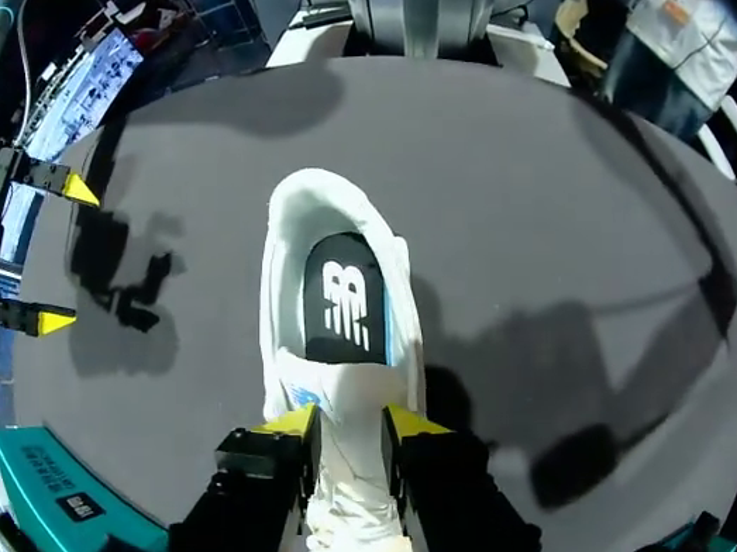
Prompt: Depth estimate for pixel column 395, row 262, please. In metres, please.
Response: 0.147

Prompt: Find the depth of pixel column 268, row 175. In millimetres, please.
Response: 278

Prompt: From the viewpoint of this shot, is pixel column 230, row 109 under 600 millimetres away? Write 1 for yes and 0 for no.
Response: 1

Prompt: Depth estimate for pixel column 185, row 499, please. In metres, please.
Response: 0.202

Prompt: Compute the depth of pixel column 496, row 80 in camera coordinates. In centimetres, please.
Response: 28.5

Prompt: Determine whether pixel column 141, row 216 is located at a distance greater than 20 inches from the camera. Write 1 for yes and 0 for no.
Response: 0

